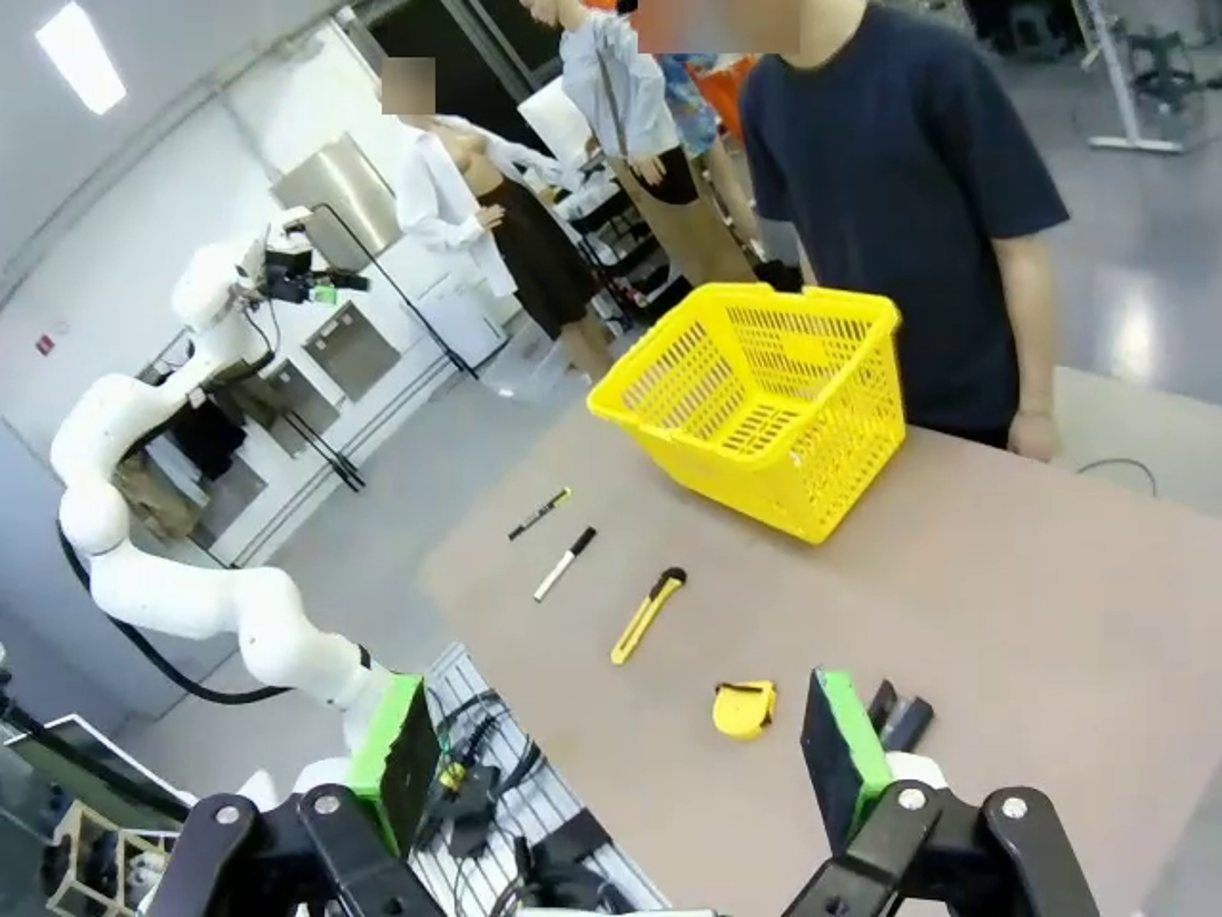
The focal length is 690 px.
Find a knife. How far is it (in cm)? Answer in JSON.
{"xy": [648, 616], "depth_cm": 83.7}
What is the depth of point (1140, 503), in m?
0.551
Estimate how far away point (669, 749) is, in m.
0.693
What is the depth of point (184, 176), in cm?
344.6
